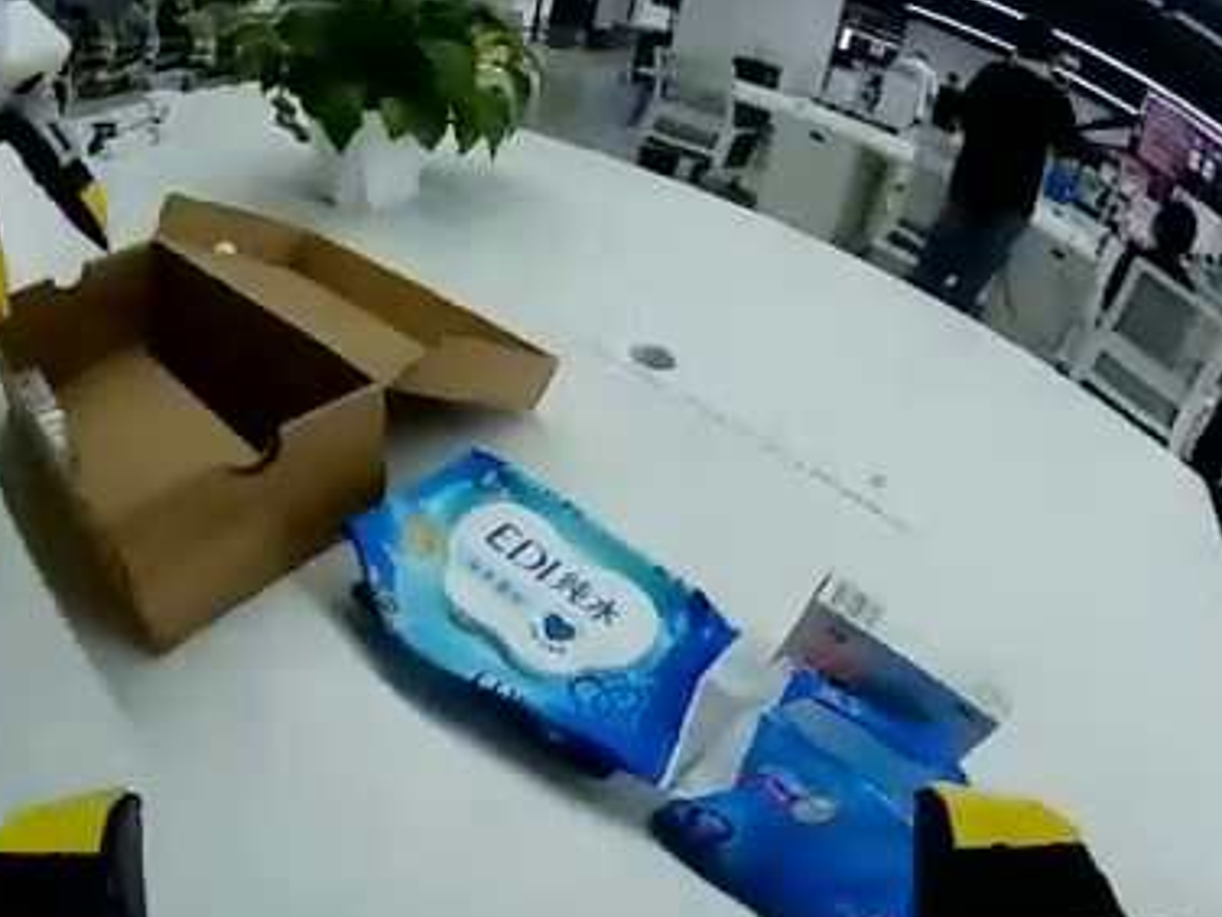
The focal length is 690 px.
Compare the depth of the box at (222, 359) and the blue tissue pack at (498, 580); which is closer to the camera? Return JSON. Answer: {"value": "blue tissue pack"}
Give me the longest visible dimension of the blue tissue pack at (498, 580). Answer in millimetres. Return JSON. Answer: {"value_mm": 170}
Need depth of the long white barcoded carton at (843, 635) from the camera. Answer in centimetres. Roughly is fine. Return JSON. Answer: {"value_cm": 29}
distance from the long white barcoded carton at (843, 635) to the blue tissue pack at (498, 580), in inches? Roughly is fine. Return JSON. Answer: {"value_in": 7}
